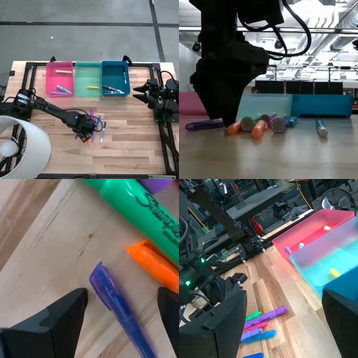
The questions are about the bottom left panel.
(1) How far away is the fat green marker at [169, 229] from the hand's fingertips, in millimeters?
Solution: About 53 mm
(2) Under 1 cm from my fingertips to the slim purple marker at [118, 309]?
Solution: No
